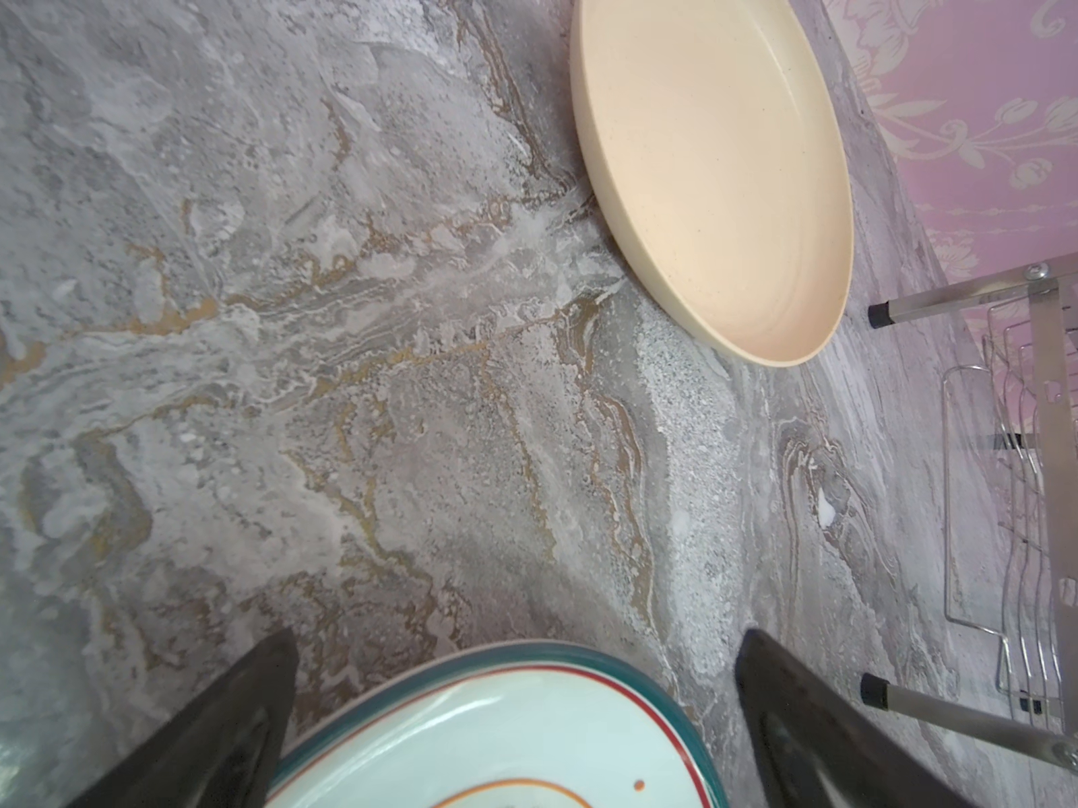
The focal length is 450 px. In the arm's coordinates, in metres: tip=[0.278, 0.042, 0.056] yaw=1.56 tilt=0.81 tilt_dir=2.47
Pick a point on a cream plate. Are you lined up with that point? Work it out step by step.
Cream plate: at (528, 725)
Where the gripper would land if it went straight down: (426, 603)
Error right in the picture ≈ 0.023 m
Error up in the picture ≈ -0.030 m
Picture right, in the arm's axes = (cos(yaw), sin(yaw)) = (cos(1.56), sin(1.56)) = (0.011, 1.000)
Picture up, in the arm's axes = (-sin(yaw), cos(yaw)) = (-1.000, 0.011)
Move = error right × picture right + error up × picture up = 0.023 × (0.011, 1.000) + (-0.030) × (-1.000, 0.011) = (0.030, 0.023) m
New position = tip + move = (0.278, 0.042) + (0.030, 0.023) = (0.308, 0.065) m
Distance to move = √(0.030² + 0.023²) = 0.038 m
Lined up (within 0.02 m)? 0.038 ≥ 0.02, so no
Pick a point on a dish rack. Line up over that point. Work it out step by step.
Dish rack: at (1049, 372)
Where the gripper would land if it went straight down: (426, 603)
Error right in the picture ≈ 0.325 m
Error up in the picture ≈ 0.083 m
Picture right, in the arm's axes = (cos(yaw), sin(yaw)) = (cos(1.56), sin(1.56)) = (0.011, 1.000)
Picture up, in the arm's axes = (-sin(yaw), cos(yaw)) = (-1.000, 0.011)
Move = error right × picture right + error up × picture up = 0.325 × (0.011, 1.000) + 0.083 × (-1.000, 0.011) = (-0.079, 0.326) m
New position = tip + move = (0.278, 0.042) + (-0.079, 0.326) = (0.199, 0.368) m
Distance to move = √((-0.079)² + 0.326²) = 0.335 m
Lined up to begin with (within 0.02 m)? 0.335 ≥ 0.02, so no
